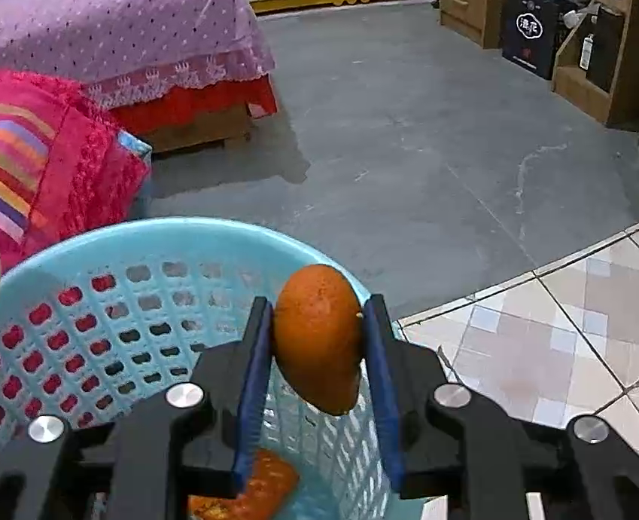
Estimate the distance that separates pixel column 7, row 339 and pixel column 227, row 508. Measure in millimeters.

approx. 214 mm

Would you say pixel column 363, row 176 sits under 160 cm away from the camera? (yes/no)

yes

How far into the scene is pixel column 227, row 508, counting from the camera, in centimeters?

approx. 33.5 cm

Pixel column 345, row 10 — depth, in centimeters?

approx. 219.9 cm

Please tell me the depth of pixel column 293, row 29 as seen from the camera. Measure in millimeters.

approx. 2028 mm

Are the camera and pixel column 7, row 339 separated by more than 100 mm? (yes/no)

yes

